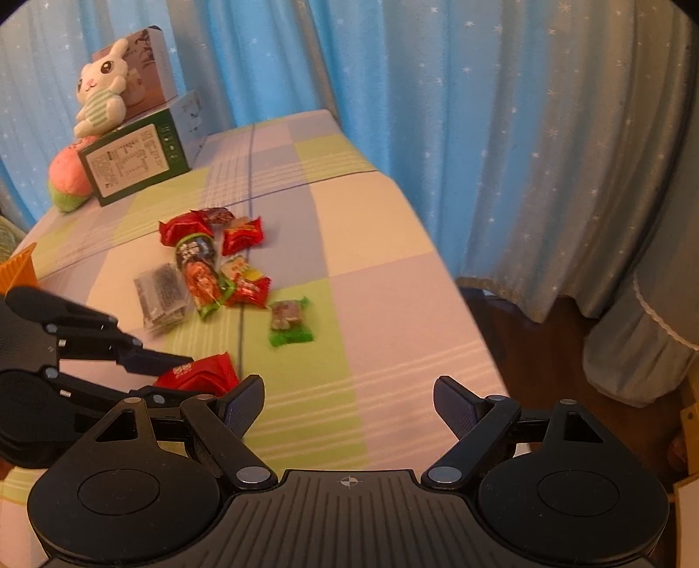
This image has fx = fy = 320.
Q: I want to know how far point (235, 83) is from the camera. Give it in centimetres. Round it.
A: 65 centimetres
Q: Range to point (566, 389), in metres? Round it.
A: 0.93 metres
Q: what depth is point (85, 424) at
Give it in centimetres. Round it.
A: 10 centimetres
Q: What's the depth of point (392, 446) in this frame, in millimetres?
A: 176 millimetres
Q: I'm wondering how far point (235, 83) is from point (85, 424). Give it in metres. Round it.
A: 0.83 metres
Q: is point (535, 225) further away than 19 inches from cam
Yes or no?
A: Yes
